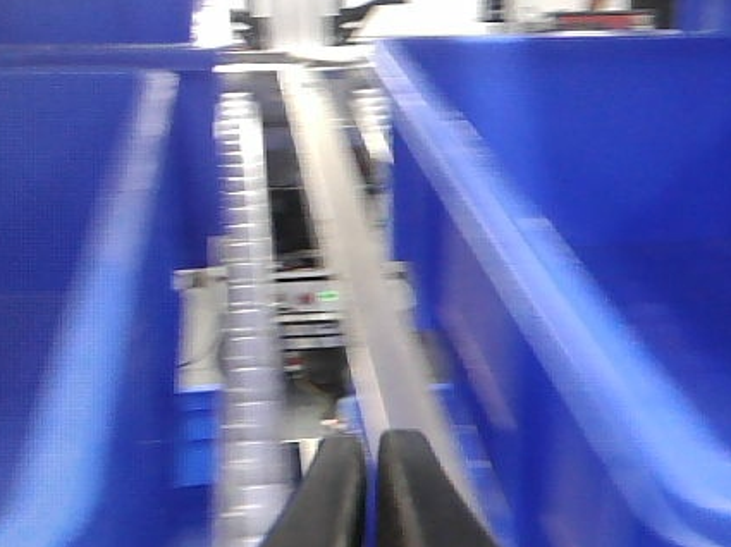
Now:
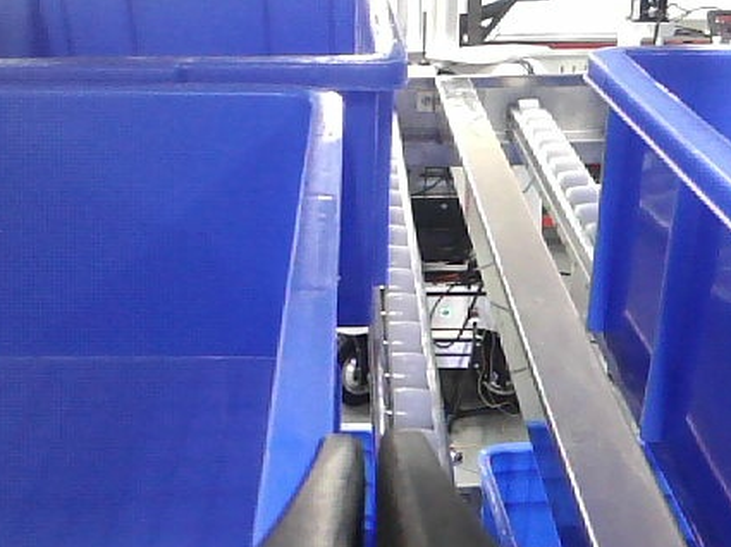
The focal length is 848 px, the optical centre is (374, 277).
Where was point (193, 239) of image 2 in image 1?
[53, 193]
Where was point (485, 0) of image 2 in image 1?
[349, 4]
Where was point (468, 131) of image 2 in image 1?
[312, 117]
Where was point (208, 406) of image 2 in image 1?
hidden
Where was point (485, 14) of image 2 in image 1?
[348, 17]
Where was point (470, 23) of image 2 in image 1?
[337, 25]
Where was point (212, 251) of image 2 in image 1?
[69, 203]
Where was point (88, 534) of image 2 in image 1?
out of view
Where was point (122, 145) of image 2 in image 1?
out of view
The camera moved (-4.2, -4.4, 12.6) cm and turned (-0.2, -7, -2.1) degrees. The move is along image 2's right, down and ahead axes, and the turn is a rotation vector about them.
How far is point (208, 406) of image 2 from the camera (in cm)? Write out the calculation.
Same point in image 1: hidden, so can't triangulate
Depth ≈ 44.7 cm
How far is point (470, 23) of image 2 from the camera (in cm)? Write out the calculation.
Same point in image 1: (337, 25)
Lens distortion: small
Corrected for the turn = (337, 25) rotated by (0.2, 7, 2.1) degrees = (450, 22)
Disparity in x = 450 − 470 = -20 px
Pixels from centre = 450 − 374 = 76 px
Depth = (focal length × move right − pixels from centre × move ahead) / disparity = (848 × (-4.2) − 76 × 12.6) / (-20) = (-3561.6 − 957.6) / (-20) = -4519.2 / (-20) = 226.0 cm
